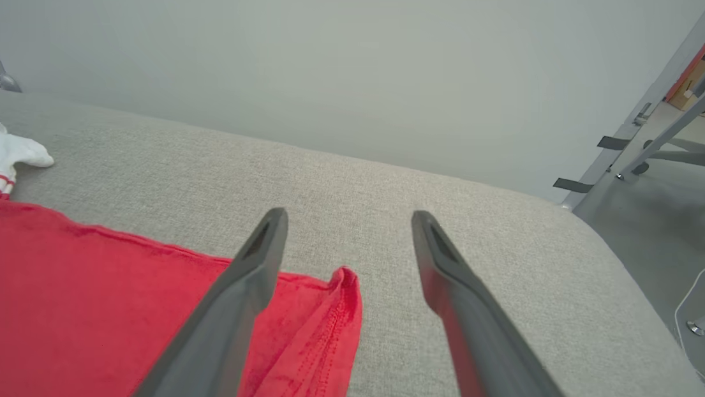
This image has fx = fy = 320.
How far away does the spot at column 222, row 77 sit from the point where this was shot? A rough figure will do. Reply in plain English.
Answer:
21 inches or so.
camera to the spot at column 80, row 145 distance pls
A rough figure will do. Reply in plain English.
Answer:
11 inches.
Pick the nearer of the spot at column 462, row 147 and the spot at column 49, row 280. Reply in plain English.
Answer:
The spot at column 49, row 280, it seems.
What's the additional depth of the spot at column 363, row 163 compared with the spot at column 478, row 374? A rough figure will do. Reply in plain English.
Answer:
Approximately 13 inches.
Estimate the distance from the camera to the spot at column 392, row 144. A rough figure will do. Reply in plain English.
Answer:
I'd say 23 inches.
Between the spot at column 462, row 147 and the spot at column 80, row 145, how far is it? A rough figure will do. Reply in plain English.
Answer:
It comes to 22 inches.
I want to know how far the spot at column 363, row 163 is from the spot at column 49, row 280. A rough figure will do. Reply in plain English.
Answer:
Best guess: 12 inches.
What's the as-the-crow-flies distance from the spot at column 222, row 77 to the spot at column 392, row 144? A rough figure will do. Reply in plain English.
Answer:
Roughly 13 inches.
